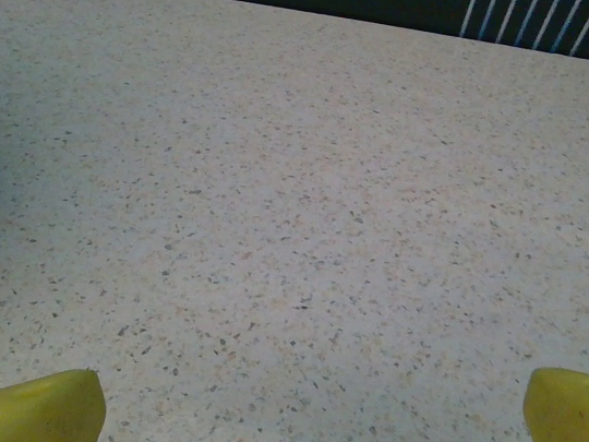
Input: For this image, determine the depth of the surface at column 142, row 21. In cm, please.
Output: 41.6
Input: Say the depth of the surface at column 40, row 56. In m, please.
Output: 0.363
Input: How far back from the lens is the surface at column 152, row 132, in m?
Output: 0.303
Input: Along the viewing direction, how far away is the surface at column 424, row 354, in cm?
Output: 20.0
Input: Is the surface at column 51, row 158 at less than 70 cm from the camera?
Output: Yes.
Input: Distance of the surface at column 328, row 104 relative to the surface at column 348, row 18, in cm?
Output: 17.0
